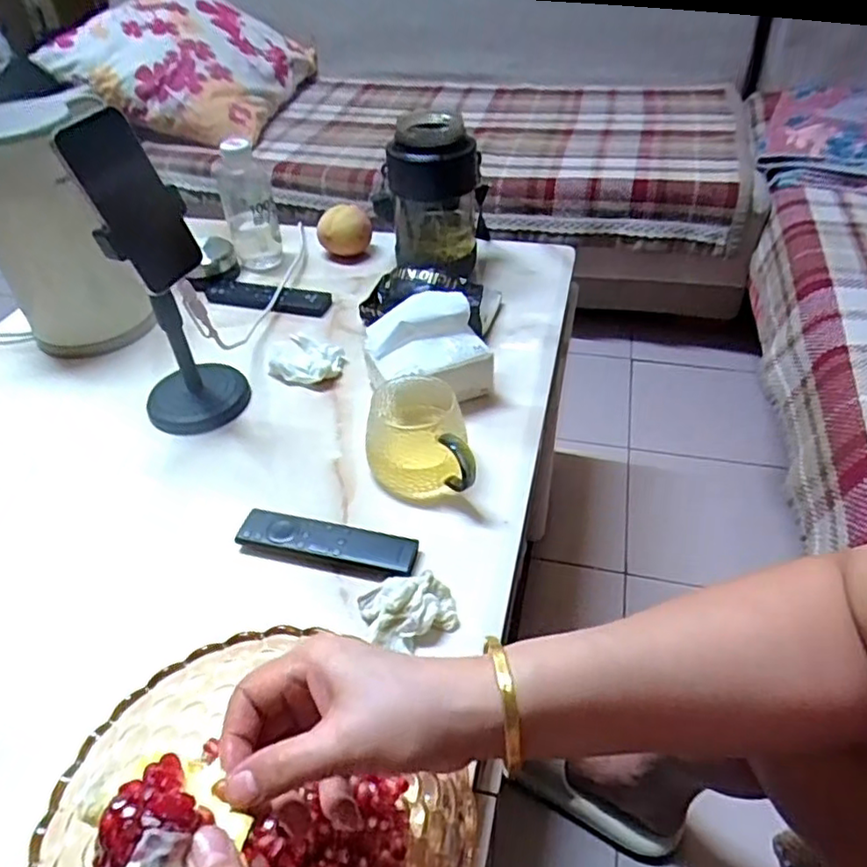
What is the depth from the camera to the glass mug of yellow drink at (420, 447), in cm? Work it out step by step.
Edge pixels: (419, 375), (419, 503)
True span parallel to the image plane: about 12.1 cm
Span in the image = 503 - 375 = 128 px
Focal length: about 650 px
Depth = focal length * true span / span in the image = 650 * 12.1 / 128 = 61.4 cm
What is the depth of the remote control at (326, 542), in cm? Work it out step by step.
Edge pixels: (240, 527), (415, 563)
True span parallel to the image plane: about 15.6 cm
Span in the image = sqrt((415 - 240)^2 + (563 - 527)^2) = 179 px
Depth = focal length * true span / span in the image = 650 * 15.6 / 179 = 56.6 cm
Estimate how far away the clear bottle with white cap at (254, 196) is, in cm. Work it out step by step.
Edge pixels: (234, 137), (261, 272)
True span parallel to the image plane: about 19.3 cm
Span in the image = sqrt((261 - 234)^2 + (272 - 137)^2) = 138 px
Depth = focal length * true span / span in the image = 650 * 19.3 / 138 = 90.9 cm
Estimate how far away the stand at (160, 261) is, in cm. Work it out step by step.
Edge pixels: (94, 112), (209, 432)
True span parallel to the image plane: about 32.6 cm
Span in the image = sqrt((209 - 94)^2 + (432 - 112)^2) = 340 px
Depth = focal length * true span / span in the image = 650 * 32.6 / 340 = 62.3 cm
